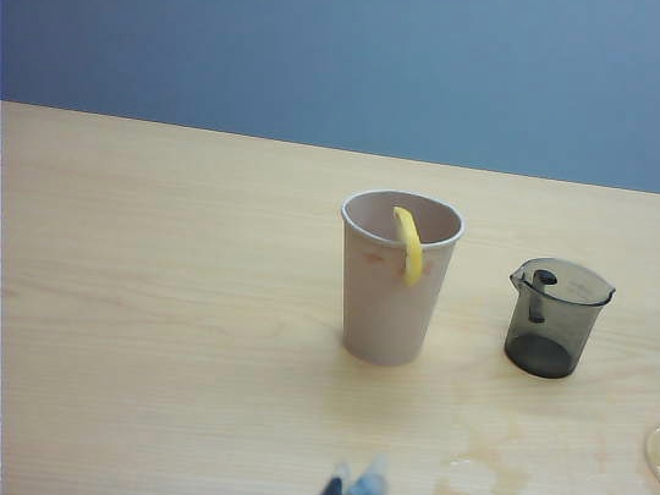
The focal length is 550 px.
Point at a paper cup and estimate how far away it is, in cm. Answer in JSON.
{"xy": [397, 275], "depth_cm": 30.3}
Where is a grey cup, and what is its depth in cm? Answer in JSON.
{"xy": [555, 315], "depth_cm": 33.9}
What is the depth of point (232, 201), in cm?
52.4
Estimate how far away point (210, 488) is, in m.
0.259
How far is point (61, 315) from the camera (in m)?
0.348
